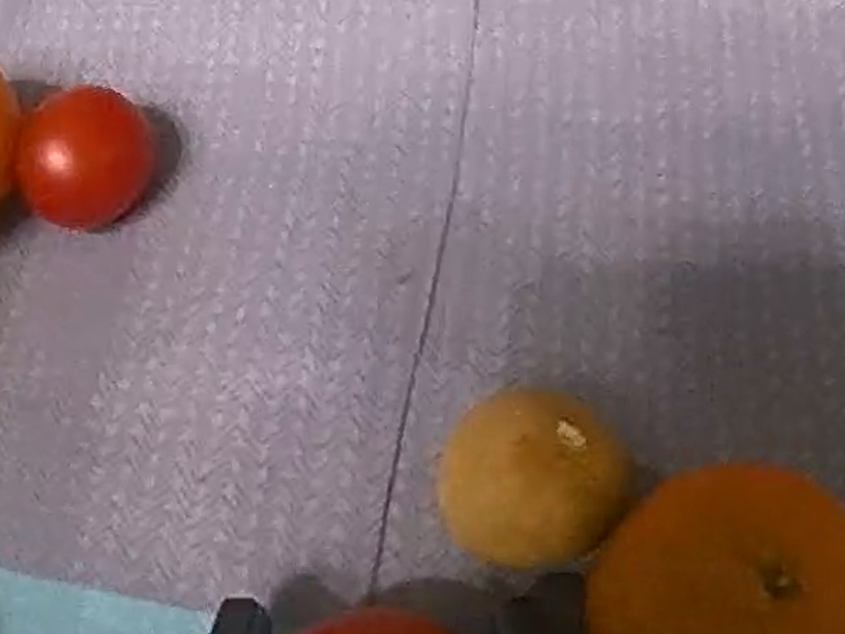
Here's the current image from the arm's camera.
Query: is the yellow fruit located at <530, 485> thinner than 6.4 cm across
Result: Yes.
